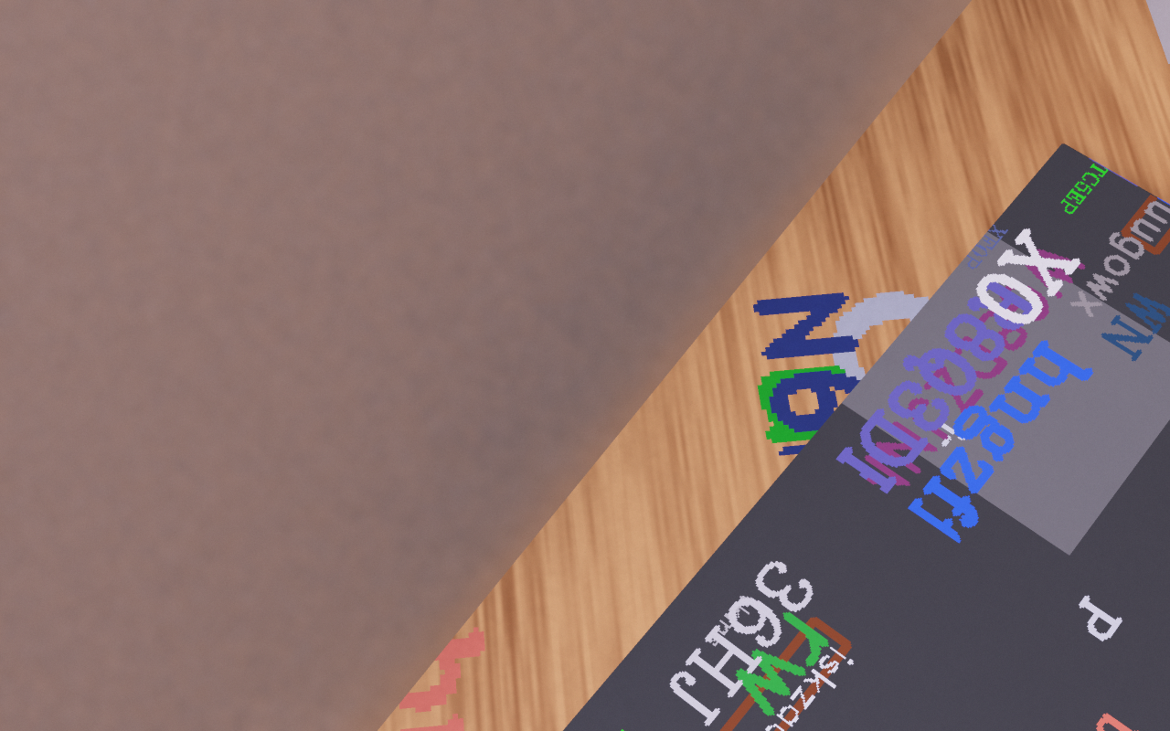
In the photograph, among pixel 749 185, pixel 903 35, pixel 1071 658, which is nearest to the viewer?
pixel 1071 658

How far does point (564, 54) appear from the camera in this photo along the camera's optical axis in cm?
17.9

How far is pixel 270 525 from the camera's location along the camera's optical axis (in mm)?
179

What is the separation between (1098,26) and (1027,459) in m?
0.105

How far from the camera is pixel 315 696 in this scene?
0.218 metres

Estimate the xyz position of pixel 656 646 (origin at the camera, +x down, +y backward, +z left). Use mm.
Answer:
(39, -235, -10)

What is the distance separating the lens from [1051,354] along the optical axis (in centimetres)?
25.7

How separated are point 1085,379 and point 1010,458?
0.019 metres

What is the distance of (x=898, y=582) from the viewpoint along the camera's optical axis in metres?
0.239

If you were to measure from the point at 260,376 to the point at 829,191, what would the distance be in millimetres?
157

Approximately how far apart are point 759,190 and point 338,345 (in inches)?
4.39

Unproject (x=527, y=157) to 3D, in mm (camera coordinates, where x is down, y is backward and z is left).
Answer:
(-23, -185, 6)

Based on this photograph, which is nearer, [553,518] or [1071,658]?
[1071,658]

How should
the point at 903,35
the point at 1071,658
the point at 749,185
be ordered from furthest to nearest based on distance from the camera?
the point at 903,35 → the point at 749,185 → the point at 1071,658

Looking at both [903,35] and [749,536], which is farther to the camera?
[903,35]

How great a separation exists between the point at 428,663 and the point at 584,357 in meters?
0.053

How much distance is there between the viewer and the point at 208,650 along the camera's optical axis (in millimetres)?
183

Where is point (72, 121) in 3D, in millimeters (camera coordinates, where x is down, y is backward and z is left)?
(-17, -118, 36)

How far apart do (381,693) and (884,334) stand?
103mm

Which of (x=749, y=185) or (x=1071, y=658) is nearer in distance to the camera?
(x=1071, y=658)

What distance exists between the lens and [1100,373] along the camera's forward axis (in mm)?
256

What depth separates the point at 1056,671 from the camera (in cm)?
23.2

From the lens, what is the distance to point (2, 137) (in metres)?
0.112
